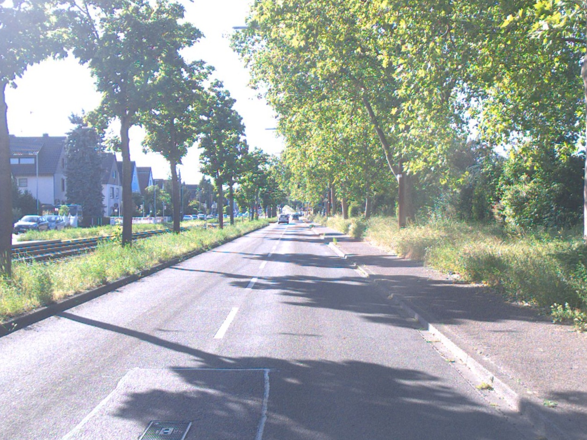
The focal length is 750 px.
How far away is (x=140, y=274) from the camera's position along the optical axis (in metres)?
17.8

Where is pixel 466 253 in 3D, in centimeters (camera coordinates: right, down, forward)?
(368, 68, 1588)

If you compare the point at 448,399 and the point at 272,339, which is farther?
the point at 272,339

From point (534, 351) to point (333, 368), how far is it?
2122 millimetres

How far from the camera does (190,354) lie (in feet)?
26.7

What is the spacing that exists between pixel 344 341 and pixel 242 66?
29644 mm

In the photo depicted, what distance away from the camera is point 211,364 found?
766 centimetres

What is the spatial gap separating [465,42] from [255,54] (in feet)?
50.7

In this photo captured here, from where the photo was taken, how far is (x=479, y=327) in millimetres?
9458

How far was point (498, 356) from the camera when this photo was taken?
7588mm

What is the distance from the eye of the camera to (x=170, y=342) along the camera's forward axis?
8997 millimetres

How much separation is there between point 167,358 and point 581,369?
4.11m

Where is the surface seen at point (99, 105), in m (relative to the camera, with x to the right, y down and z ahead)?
(-5.61, -3.15, 21.91)

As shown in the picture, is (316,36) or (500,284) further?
(316,36)

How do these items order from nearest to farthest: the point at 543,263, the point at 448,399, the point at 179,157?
the point at 448,399 < the point at 543,263 < the point at 179,157

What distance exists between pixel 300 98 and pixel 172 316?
74.4ft

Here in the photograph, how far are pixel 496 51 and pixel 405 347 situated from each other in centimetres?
1174

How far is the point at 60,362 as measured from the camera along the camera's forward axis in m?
7.95

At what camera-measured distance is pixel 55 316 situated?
1126cm

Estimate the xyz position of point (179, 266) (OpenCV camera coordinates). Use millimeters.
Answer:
(-3228, 1258, 21343)

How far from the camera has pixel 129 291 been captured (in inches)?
580

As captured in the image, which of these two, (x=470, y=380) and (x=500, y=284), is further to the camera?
(x=500, y=284)

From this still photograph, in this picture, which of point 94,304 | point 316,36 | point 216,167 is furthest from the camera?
point 216,167
